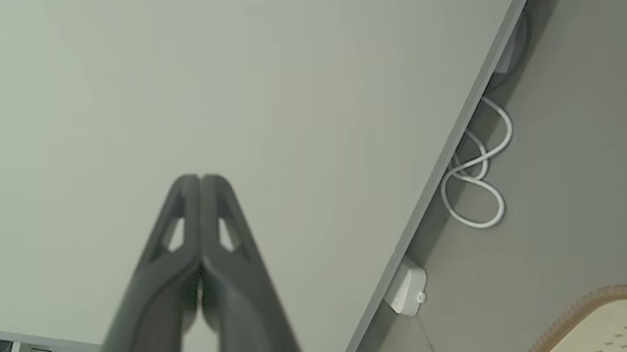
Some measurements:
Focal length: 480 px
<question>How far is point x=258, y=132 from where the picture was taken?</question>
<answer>732 millimetres</answer>
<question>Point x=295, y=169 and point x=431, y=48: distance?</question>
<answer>265 millimetres</answer>
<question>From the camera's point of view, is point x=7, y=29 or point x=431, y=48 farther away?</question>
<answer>Point x=431, y=48</answer>
